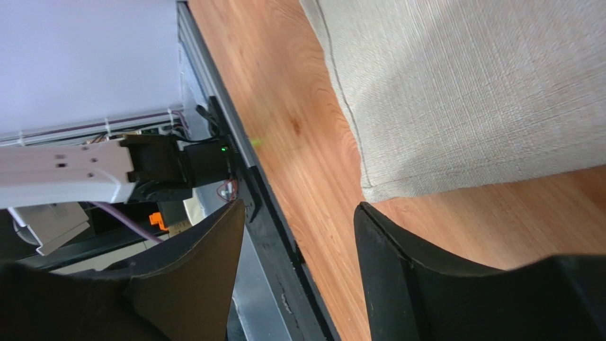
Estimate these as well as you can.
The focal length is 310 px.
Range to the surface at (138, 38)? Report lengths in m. 0.580 m
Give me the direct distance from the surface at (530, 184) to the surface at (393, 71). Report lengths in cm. 8.2 cm
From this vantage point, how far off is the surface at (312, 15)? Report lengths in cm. 21.0 cm
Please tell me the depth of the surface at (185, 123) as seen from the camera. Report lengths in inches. 30.6 in
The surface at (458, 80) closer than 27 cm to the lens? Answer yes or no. yes
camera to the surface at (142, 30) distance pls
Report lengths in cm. 57.2 cm
